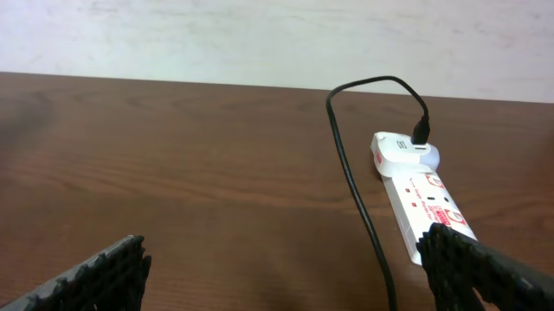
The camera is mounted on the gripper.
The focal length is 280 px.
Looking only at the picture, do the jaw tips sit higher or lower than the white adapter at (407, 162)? lower
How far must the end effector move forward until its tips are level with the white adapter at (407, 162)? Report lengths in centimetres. 21.6 cm
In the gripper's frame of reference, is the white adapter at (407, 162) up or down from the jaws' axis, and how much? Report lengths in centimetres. down by 7.1 cm
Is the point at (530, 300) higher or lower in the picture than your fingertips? lower
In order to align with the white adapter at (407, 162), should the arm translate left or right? right
